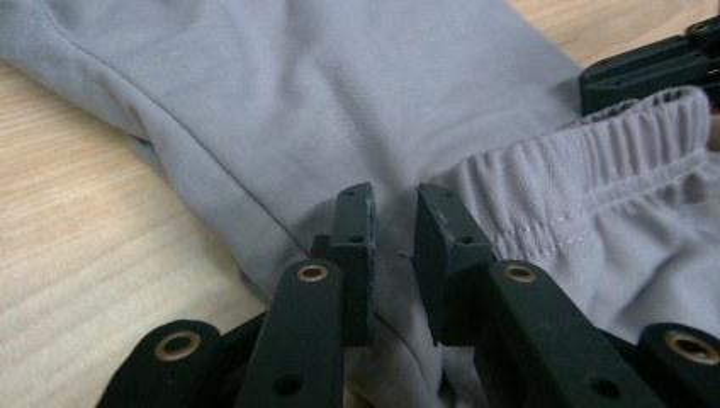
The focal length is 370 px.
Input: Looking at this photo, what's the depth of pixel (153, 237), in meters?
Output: approx. 0.116m
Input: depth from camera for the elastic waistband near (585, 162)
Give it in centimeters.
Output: approx. 12.4cm
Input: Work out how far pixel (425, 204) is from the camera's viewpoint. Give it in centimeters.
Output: approx. 9.2cm
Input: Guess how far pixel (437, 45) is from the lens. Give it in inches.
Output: approx. 7.2in
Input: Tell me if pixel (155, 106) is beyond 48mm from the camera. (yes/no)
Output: yes
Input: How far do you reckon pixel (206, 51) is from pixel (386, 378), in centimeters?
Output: approx. 12.7cm
